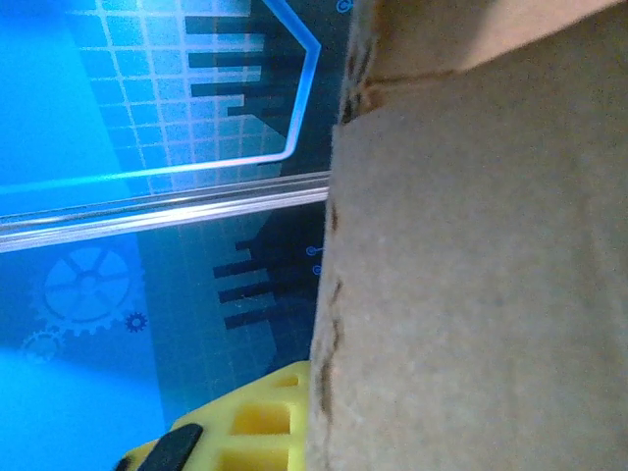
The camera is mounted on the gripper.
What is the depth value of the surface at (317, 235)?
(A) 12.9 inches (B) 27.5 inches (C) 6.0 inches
(B) 27.5 inches
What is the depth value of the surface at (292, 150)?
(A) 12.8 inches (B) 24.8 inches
(B) 24.8 inches
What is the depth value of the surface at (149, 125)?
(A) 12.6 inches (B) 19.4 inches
(B) 19.4 inches
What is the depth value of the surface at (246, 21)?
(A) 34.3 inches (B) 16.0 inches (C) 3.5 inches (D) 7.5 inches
(B) 16.0 inches
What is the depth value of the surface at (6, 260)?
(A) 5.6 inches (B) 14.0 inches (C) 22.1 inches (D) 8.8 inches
(C) 22.1 inches
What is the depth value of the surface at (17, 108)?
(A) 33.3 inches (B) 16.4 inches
(B) 16.4 inches
